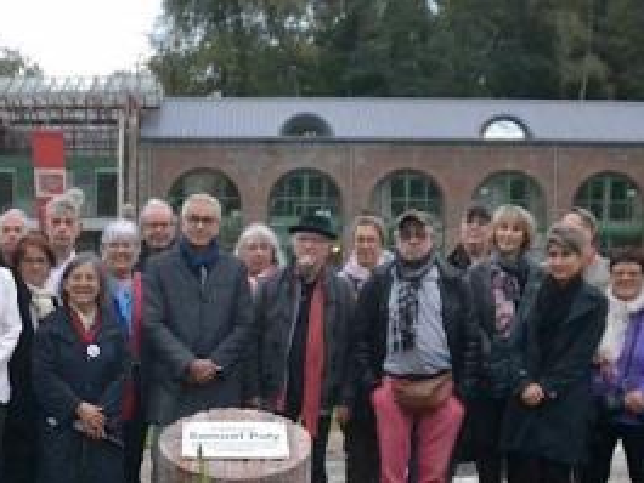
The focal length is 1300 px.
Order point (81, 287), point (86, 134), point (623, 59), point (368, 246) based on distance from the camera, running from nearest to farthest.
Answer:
point (81, 287) → point (368, 246) → point (86, 134) → point (623, 59)

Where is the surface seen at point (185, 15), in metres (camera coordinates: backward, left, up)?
(-75.08, 7.79, 12.84)

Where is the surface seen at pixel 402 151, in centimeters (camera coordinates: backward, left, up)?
(-4758, -277, 315)

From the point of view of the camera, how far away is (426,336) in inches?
314

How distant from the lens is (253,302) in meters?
8.04

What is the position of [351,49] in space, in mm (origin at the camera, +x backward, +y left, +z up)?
(-73303, -1470, 10436)

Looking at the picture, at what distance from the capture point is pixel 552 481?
25.7ft

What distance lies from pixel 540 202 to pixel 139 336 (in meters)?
41.3

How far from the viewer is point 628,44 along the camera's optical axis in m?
73.9

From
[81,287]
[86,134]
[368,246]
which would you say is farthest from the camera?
[86,134]

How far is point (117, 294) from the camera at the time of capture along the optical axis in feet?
25.9

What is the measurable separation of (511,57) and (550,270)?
65.3m

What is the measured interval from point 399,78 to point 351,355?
6129cm

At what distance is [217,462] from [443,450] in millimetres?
2358

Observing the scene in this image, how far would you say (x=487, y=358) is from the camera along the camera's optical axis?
8189mm

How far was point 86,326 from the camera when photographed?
7384 millimetres

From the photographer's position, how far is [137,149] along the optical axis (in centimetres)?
4654

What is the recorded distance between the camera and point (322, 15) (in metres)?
75.9

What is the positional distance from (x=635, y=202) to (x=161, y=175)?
55.6 ft

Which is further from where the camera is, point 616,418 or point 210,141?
point 210,141

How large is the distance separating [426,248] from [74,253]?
215 cm

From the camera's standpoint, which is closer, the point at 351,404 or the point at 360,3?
the point at 351,404

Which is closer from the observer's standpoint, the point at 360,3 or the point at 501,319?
the point at 501,319
